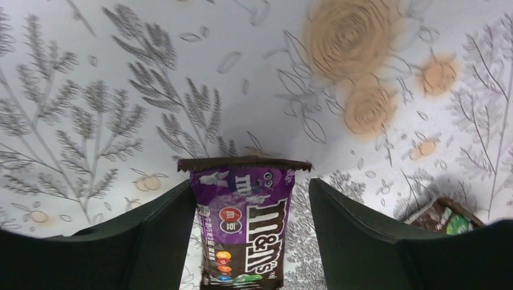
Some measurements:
Question: How far is the glossy purple candy packet near (242, 242) from the end effector fingertips?
Answer: 0.036 m.

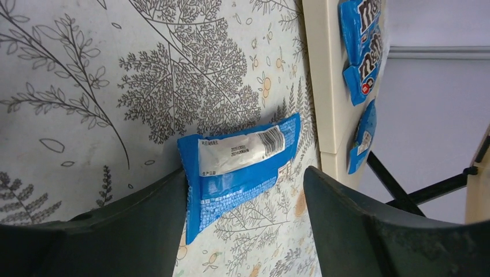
Question: How far is the blue bag near (240, 164) from the end effector fingertips?
Answer: 0.012 m.

